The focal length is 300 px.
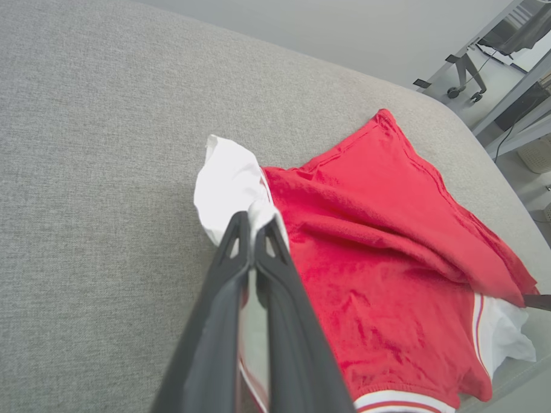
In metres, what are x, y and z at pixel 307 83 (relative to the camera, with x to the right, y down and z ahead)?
(0.042, -0.164, 0.394)

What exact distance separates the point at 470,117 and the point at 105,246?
2278 mm

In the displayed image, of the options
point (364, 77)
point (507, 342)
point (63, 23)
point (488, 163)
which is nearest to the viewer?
point (63, 23)

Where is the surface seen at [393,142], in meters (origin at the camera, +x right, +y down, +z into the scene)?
(0.149, -0.082, 0.393)

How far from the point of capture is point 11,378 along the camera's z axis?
12.8 centimetres

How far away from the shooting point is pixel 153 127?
0.230 meters

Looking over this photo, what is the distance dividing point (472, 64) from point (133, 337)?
261.5 centimetres

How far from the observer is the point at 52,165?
0.177m

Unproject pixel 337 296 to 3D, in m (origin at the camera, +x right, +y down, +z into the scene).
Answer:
(0.048, 0.071, 0.241)

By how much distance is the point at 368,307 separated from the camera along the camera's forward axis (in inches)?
9.88

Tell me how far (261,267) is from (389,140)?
360 millimetres

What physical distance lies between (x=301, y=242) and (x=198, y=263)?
0.288 ft

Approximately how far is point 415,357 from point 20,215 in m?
0.307

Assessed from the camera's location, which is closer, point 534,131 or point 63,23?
point 63,23

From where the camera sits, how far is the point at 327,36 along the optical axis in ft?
2.259

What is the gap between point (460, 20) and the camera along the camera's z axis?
29.17 inches

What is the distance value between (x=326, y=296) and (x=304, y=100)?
235mm

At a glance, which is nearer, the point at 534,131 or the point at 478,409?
the point at 478,409

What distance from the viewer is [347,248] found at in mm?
262

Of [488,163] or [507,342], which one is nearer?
[507,342]

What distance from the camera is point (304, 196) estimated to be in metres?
0.250

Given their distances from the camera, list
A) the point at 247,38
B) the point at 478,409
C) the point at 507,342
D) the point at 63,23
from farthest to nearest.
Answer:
the point at 247,38 → the point at 507,342 → the point at 478,409 → the point at 63,23

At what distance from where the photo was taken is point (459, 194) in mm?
435
